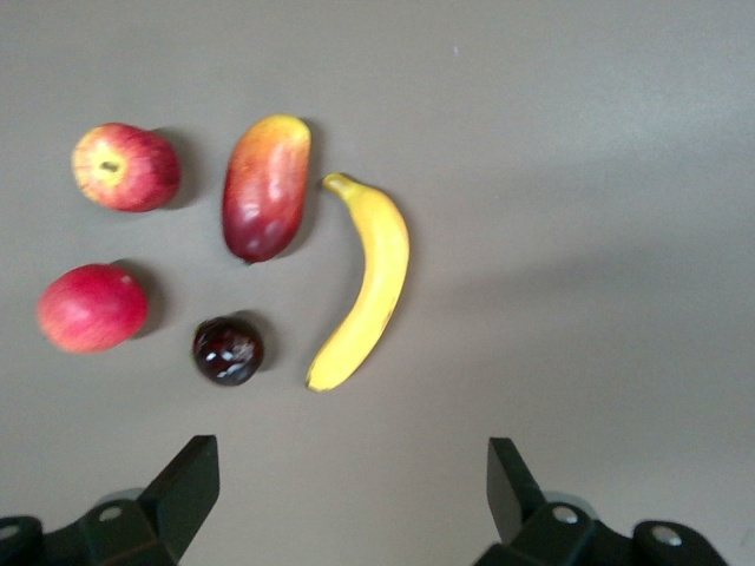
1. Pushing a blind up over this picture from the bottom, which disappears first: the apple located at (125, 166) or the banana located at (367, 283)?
the banana
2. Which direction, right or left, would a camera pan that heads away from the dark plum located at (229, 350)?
right
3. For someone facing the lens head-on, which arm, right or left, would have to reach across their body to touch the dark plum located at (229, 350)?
left
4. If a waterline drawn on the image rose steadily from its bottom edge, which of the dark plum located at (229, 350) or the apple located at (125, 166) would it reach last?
the apple
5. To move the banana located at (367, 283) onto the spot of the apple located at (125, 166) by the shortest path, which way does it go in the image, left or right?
left
